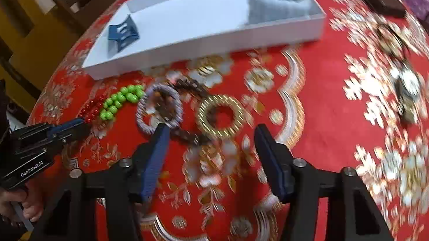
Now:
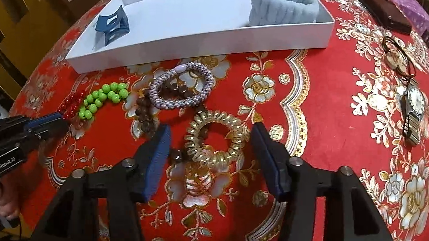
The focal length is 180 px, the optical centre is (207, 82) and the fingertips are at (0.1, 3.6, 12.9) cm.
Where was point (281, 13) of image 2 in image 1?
[275, 12]
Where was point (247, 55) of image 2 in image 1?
[247, 51]
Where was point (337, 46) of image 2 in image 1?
[331, 36]
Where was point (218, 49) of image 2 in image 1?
[221, 48]
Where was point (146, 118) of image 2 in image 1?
[166, 113]
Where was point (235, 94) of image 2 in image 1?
[238, 86]
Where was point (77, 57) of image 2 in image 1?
[93, 66]
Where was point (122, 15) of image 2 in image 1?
[131, 23]
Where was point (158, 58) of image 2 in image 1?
[168, 60]
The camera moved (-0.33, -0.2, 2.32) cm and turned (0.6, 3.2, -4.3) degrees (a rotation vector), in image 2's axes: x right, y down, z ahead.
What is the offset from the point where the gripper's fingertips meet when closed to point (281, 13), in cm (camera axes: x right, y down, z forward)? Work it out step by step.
In image 1: (275, 12)
Lens distortion: large, but it mostly cancels out here
With the camera's turn undone = (275, 12) rotated by (-0.6, -3.2, 4.3) degrees = (268, 20)
Parallax in x = 268 - 281 = -13 px
Pixels from centre = 268 - 207 = 61 px
Depth = (focal length * move right - pixels from centre * move ahead) / parallax = (180 * (-0.33) - 61 * 2.32) / (-13) = (-59.4 - 141.52) / (-13) = -200.92 / (-13) = 15.5 cm
Right of the camera ≈ 7.2 cm
Down from the camera ≈ -6.6 cm
From the fingertips = (right, down, depth) - fingertips = (7.2, -6.6, 15.5) - (0.1, 3.6, 12.9) = (7.1, -10.2, 2.6) cm
Between the fingers? no
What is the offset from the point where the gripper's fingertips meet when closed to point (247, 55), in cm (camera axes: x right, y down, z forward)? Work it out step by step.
In image 1: (247, 51)
Lens distortion: small
With the camera's turn undone = (247, 51) rotated by (-0.6, -3.2, 4.3) degrees = (239, 56)
Parallax in x = 239 - 247 = -8 px, too small to triangulate
Depth ≈ 17.8 cm
Right of the camera = (x - centre x) * depth / focal length = (247 - 207) * 17.8 / 180 = 4.0 cm
Down from the camera = (y - centre y) * depth / focal length = (55 - 82) * 17.8 / 180 = -2.7 cm
From the fingertips = (right, down, depth) - fingertips = (4.0, -2.7, 17.8) - (0.1, 3.6, 12.9) = (3.9, -6.3, 4.9) cm
Between the fingers? no
